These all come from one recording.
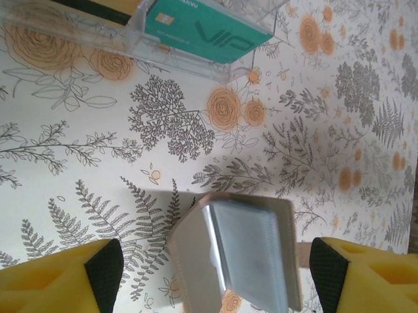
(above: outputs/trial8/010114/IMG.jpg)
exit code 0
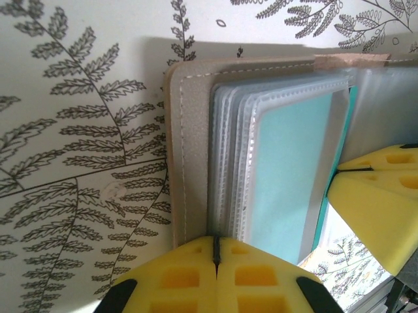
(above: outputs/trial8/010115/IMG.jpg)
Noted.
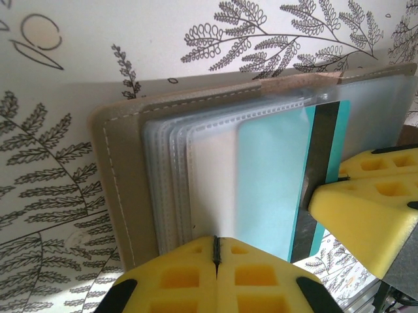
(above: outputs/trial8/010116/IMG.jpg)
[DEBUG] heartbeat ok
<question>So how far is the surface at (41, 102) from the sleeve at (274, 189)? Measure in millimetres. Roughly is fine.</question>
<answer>82</answer>
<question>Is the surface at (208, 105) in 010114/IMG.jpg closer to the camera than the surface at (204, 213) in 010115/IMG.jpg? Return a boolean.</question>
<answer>false</answer>
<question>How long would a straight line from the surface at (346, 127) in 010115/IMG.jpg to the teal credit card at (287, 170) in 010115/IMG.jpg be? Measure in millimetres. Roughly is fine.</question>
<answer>43</answer>
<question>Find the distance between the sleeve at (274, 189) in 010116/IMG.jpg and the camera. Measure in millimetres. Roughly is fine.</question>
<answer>102</answer>
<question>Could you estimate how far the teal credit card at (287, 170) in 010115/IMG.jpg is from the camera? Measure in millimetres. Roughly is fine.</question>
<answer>88</answer>
